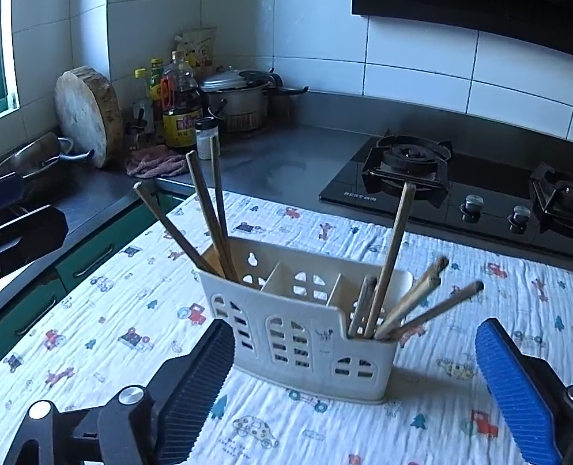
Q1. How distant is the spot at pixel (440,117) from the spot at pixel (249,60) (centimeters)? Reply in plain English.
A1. Looks like 69.0 centimeters.

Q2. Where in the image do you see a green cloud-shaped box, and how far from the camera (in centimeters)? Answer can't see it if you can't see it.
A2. can't see it

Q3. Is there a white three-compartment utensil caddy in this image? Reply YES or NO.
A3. YES

